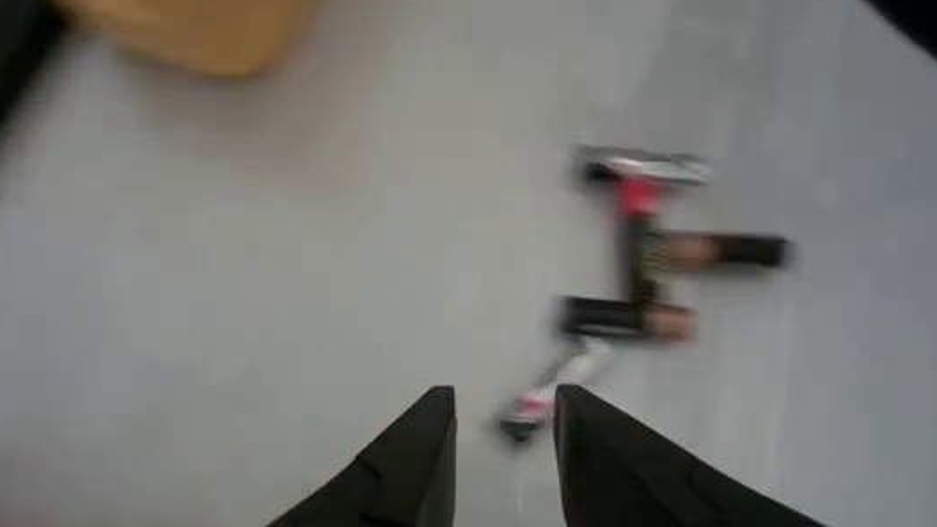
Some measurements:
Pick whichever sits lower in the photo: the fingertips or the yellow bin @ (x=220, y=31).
the fingertips

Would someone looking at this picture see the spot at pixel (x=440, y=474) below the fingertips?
yes

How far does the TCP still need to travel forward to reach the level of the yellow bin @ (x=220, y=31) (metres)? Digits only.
0.143

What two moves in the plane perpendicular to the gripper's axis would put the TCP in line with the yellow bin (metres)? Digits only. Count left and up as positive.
(+0.097, +0.082)

